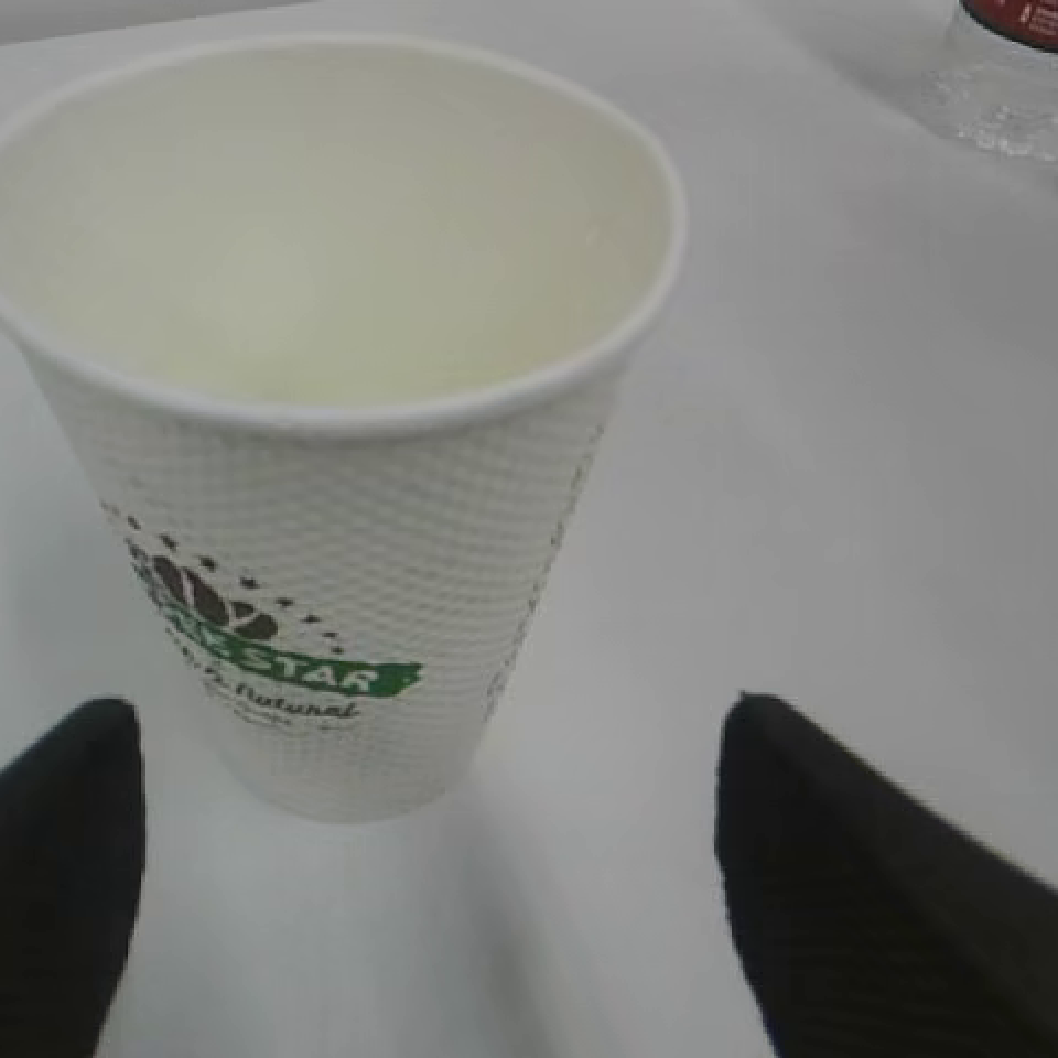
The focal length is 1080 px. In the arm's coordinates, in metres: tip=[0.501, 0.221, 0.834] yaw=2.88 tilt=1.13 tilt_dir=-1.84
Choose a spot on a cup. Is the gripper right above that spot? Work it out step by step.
Cup: at (320, 417)
Spot straight below the gripper: (414, 1030)
Gap right in the image ≈ -0.012 m
Gap up in the image ≈ 0.021 m
Image right, in the arm's axes = (cos(yaw), sin(yaw)) = (cos(2.88), sin(2.88)) = (-0.966, 0.259)
Image up, in the arm's axes = (-sin(yaw), cos(yaw)) = (-0.259, -0.966)
Move = gap right × image right + gap up × image up = -0.012 × (-0.966, 0.259) + 0.021 × (-0.259, -0.966) = (0.006, -0.023) m
Goal = tip + move = (0.501, 0.221) + (0.006, -0.023) = (0.507, 0.198) m
Length of the move = √(0.006² + (-0.023)²) = 0.024 m
Lined up (within 0.02 m)? 0.024 ≥ 0.02, so no
